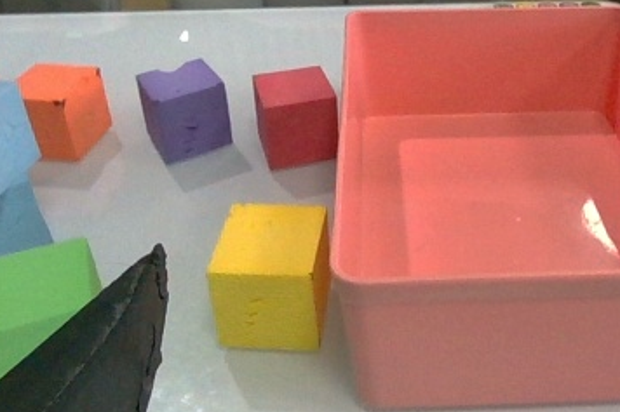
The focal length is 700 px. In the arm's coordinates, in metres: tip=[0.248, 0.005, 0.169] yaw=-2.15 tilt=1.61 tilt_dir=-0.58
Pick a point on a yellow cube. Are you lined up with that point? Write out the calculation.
Yellow cube: at (270, 265)
Going straight down, the gripper lands: below the picture
Error right in the picture: about -0.071 m
Error up in the picture: about 0.221 m
Picture right, in the arm's axes = (cos(yaw), sin(yaw)) = (cos(-2.15), sin(-2.15)) = (-0.547, -0.837)
Picture up, in the arm's axes = (-sin(yaw), cos(yaw)) = (0.837, -0.547)
Move = error right * picture right + error up * picture up = -0.071 * (-0.547, -0.837) + 0.221 * (0.837, -0.547) = (0.224, -0.061) m
New position = tip + move = (0.248, 0.005) + (0.224, -0.061) = (0.472, -0.056) m
Distance to move = sqrt(0.224^2 + (-0.061)^2) = 0.232 m
Lined up (within 0.02 m)? 0.232 >= 0.02, so no
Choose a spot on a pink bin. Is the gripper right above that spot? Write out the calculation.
Pink bin: at (552, 204)
Going straight down, the gripper lands: below the picture
Error right in the picture: about 0.120 m
Error up in the picture: about 0.355 m
Picture right, in the arm's axes = (cos(yaw), sin(yaw)) = (cos(-2.15), sin(-2.15)) = (-0.547, -0.837)
Picture up, in the arm's axes = (-sin(yaw), cos(yaw)) = (0.837, -0.547)
Move = error right * picture right + error up * picture up = 0.120 * (-0.547, -0.837) + 0.355 * (0.837, -0.547) = (0.231, -0.295) m
New position = tip + move = (0.248, 0.005) + (0.231, -0.295) = (0.479, -0.290) m
Distance to move = sqrt(0.231^2 + (-0.295)^2) = 0.375 m
Lined up (within 0.02 m)? 0.375 >= 0.02, so no
